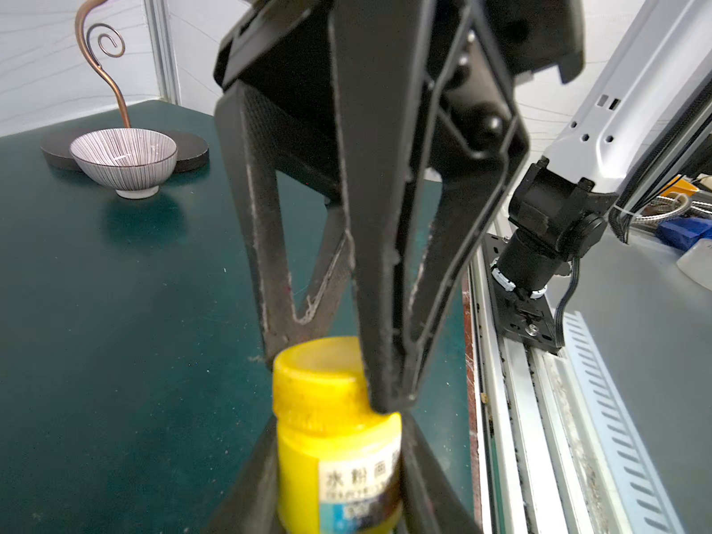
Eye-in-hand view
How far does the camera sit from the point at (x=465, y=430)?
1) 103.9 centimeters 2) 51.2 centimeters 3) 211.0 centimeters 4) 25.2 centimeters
4

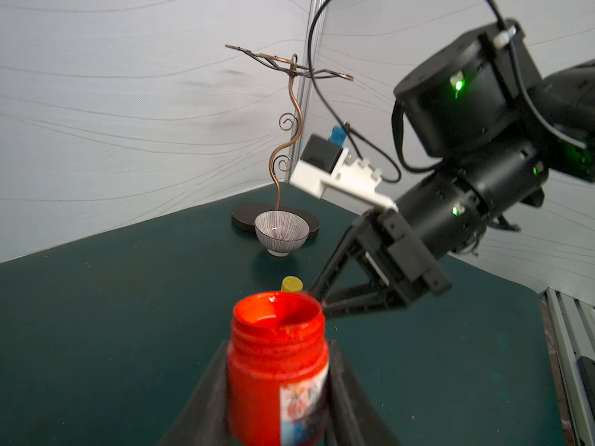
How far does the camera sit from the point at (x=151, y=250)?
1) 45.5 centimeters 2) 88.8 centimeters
1

